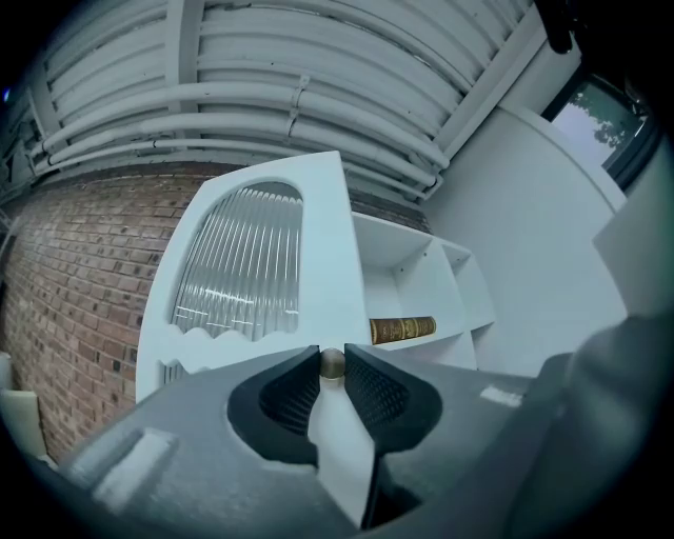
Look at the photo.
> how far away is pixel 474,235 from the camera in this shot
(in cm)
84.2 centimeters
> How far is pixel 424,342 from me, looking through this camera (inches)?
11.6 inches
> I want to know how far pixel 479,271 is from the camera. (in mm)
555 millimeters
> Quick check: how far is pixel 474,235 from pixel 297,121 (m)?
1.241 meters
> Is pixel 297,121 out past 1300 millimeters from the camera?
no
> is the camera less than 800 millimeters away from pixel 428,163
no
